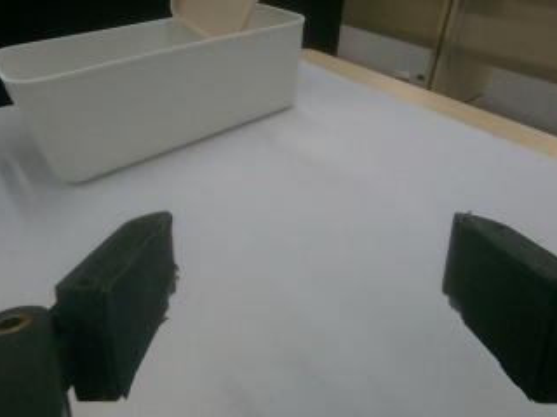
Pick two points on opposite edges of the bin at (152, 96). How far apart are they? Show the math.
Actual size ≈ 25.7 cm
Edge pixels: (23, 120), (301, 42)
Size in pixels = √((301 − 23)² + (120 − 42)²) = 289 px
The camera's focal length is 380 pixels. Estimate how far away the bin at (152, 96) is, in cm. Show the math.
Depth = focal length × actual size / size in pixels = 380 × 25.7 / 289 = 33.8 cm
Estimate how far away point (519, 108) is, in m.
1.86
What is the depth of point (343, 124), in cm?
39.6
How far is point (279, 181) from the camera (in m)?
0.32
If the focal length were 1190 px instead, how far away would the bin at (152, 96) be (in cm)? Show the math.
Depth = focal length × actual size / size in pixels = 1190 × 25.7 / 289 = 105.8 cm
